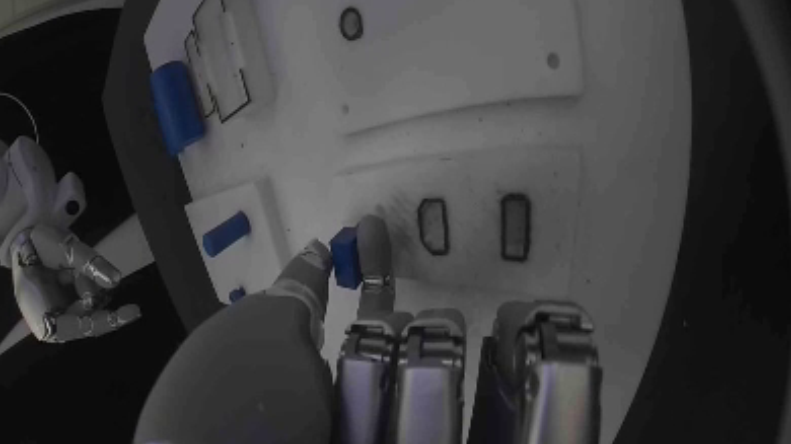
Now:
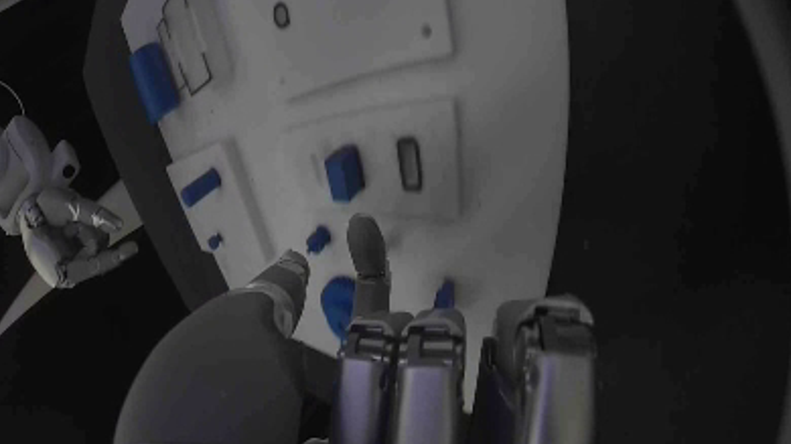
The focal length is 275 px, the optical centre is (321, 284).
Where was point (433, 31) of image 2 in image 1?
[561, 61]
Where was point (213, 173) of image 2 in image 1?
[242, 217]
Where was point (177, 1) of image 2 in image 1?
[212, 5]
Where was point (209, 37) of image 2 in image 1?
[249, 51]
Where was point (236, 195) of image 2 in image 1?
[267, 245]
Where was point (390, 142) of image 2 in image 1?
[491, 198]
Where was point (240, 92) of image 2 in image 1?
[282, 122]
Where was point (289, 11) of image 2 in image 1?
[362, 18]
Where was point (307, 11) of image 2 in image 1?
[387, 20]
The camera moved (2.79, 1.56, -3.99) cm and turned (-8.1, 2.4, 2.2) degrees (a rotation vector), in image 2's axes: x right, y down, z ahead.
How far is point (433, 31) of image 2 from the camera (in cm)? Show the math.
Same point in image 1: (561, 61)
Lens distortion: too large to triangulate
Depth ~ 9.3 cm
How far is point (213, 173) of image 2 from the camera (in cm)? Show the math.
Same point in image 1: (242, 217)
Lens distortion: too large to triangulate
Depth ~ 23.7 cm
